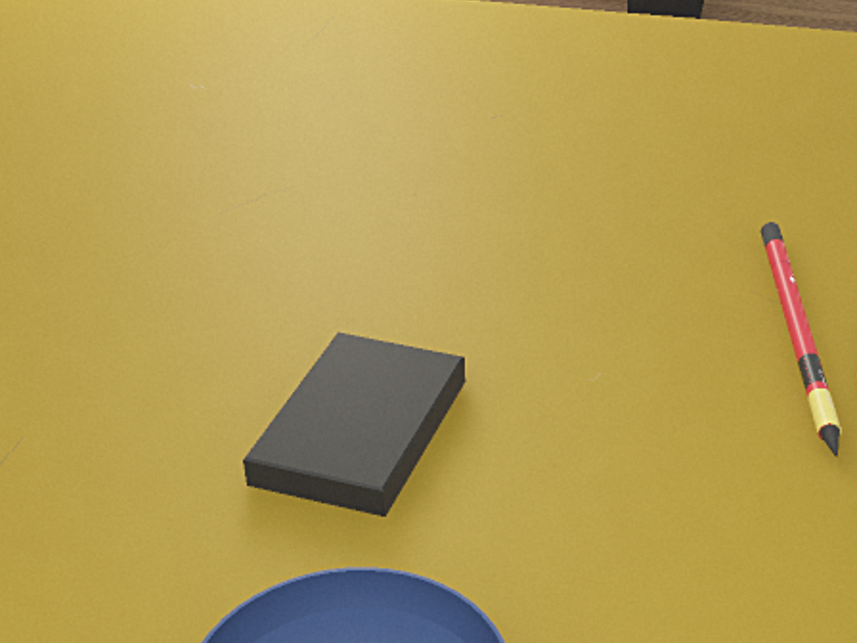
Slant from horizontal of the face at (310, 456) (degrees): 0
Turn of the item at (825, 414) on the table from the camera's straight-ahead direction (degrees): 3
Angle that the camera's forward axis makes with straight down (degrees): 56
